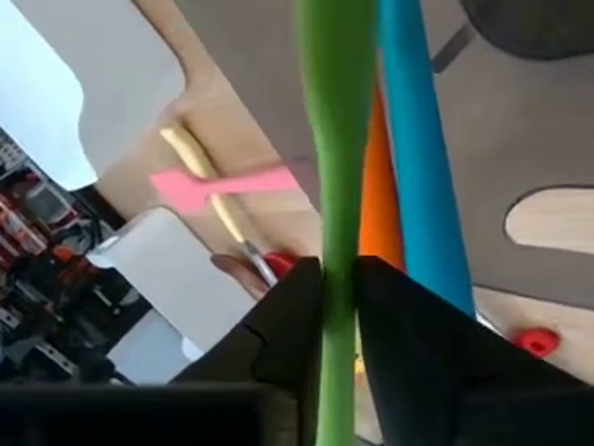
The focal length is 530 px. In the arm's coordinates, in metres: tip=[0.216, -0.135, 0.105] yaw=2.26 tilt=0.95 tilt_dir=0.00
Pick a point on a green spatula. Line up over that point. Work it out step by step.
Green spatula: at (336, 135)
Spot straight below the gripper: (408, 195)
Offset right in the picture ≈ -0.009 m
Offset up in the picture ≈ 0.033 m
Picture right, in the arm's axes = (cos(yaw), sin(yaw)) = (cos(2.26), sin(2.26)) = (-0.636, 0.772)
Picture up, in the arm's axes = (-sin(yaw), cos(yaw)) = (-0.772, -0.636)
Move = offset right × picture right + offset up × picture up = -0.009 × (-0.636, 0.772) + 0.033 × (-0.772, -0.636) = (-0.020, -0.028) m
Goal = tip + move = (0.216, -0.135) + (-0.020, -0.028) = (0.196, -0.163) m
Length of the move = √((-0.020)² + (-0.028)²) = 0.034 m
Lined up before the move (within 0.02 m)? 0.034 ≥ 0.02, so no
